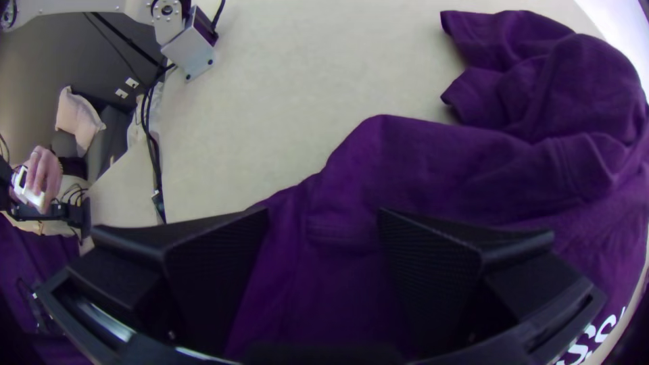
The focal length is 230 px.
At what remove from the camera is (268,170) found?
197 mm

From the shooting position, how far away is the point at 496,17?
0.472 ft

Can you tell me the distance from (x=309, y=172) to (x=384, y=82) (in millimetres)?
101

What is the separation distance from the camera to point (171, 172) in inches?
9.02

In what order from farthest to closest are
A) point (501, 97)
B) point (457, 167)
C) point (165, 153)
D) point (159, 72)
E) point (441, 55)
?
point (159, 72) → point (165, 153) → point (441, 55) → point (501, 97) → point (457, 167)

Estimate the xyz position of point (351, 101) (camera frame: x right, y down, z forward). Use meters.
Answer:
(0.023, -0.047, 0.196)

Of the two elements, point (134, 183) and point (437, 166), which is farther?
point (134, 183)

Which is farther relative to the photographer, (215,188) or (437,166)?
(215,188)

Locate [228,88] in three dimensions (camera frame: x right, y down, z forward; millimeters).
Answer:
(-108, -75, 239)

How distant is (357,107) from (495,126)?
11.4 cm

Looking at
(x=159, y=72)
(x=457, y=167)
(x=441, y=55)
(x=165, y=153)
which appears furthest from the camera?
(x=159, y=72)

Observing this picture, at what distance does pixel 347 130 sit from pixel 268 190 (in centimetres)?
8.3

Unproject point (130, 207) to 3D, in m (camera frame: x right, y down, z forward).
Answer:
(-0.276, 0.074, 0.238)

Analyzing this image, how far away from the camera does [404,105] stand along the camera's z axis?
18.4 cm

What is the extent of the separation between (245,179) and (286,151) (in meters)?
0.05

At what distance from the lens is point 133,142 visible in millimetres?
1342

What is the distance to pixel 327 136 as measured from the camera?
0.631 ft

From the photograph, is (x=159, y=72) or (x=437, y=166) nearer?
(x=437, y=166)

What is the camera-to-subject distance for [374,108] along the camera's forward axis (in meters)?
0.19

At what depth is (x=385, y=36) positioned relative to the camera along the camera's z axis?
8.19 inches

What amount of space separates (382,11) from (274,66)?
0.14 metres

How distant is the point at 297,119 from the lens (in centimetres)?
20.4

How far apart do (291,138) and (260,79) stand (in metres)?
0.08
